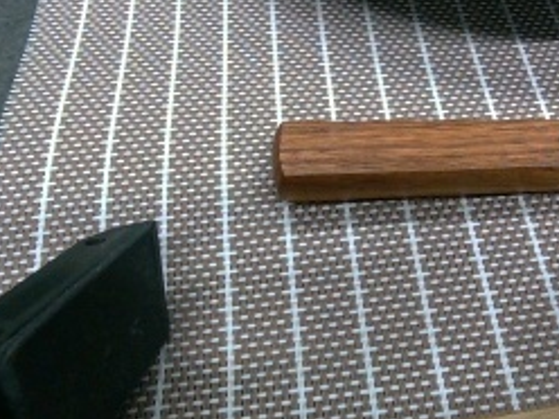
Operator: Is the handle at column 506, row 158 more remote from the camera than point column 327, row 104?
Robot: No
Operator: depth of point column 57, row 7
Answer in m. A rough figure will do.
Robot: Roughly 0.15 metres
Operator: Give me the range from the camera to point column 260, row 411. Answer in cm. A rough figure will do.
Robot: Roughly 9 centimetres
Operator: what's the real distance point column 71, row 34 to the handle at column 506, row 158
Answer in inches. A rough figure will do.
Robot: Roughly 5 inches
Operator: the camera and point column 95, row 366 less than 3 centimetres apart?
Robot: No
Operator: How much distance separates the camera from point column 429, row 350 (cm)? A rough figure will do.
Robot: Roughly 9 centimetres
